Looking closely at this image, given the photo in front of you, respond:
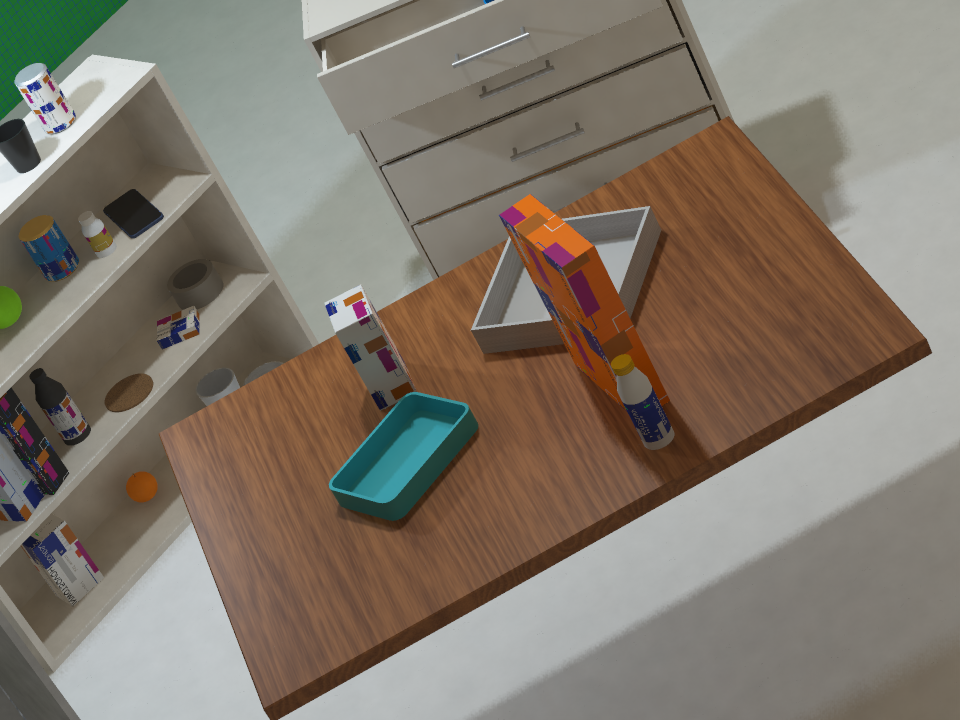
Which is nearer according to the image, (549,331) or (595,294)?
(595,294)

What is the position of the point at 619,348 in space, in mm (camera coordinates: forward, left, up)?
(3747, -195, 16)

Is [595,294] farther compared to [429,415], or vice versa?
[429,415]

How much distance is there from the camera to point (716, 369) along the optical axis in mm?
3837

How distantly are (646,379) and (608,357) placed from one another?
0.071 m

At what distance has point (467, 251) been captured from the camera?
520.7 centimetres

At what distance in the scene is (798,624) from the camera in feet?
14.376

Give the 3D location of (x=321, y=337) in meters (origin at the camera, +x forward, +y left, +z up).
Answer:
(5.561, 0.329, 0.047)

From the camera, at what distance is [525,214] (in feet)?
12.399

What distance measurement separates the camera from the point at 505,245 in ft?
13.765

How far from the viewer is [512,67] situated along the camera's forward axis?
4837mm

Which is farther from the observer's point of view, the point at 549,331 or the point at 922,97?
the point at 922,97

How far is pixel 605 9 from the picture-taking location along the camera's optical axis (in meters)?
4.781

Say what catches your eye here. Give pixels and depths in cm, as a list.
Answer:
- box (370, 347): 402.2 cm
- bottle (642, 404): 370.6 cm

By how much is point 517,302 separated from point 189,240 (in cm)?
140.7

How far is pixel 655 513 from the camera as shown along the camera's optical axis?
15.513ft

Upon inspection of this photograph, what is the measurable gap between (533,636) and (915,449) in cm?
72.9

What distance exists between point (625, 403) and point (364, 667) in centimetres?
51.3
